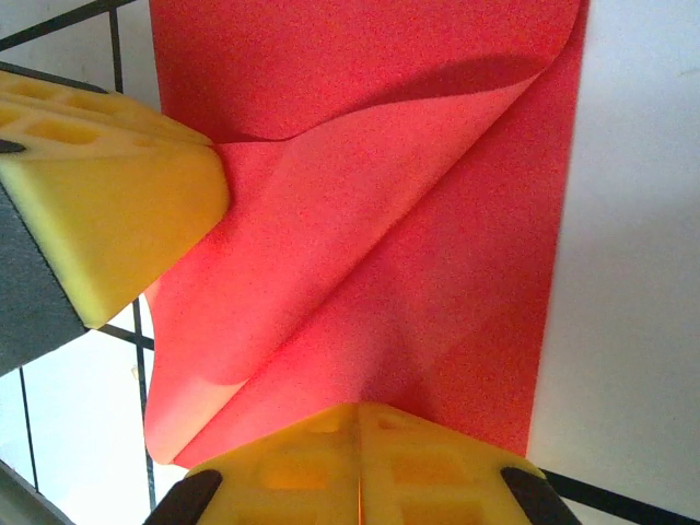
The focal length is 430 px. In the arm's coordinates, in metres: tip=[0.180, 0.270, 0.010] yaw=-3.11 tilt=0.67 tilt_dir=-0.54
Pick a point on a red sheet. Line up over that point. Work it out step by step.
Red sheet: pixel (392, 136)
Where the gripper would land: (362, 423)
Offset right in the picture ≈ 0.012 m
Offset up in the picture ≈ 0.059 m
Picture right, in the arm's axes = (cos(yaw), sin(yaw)) = (cos(-3.11), sin(-3.11)) = (-1.000, -0.032)
Picture up, in the arm's axes = (-sin(yaw), cos(yaw)) = (0.032, -1.000)
Move = offset right × picture right + offset up × picture up = 0.012 × (-1.000, -0.032) + 0.059 × (0.032, -1.000) = (-0.010, -0.059) m
New position = tip + move = (0.180, 0.270) + (-0.010, -0.059) = (0.170, 0.211) m
Distance to move = √((-0.010)² + (-0.059)²) = 0.060 m
Lined up before the move (within 0.02 m)? 0.060 ≥ 0.02, so no
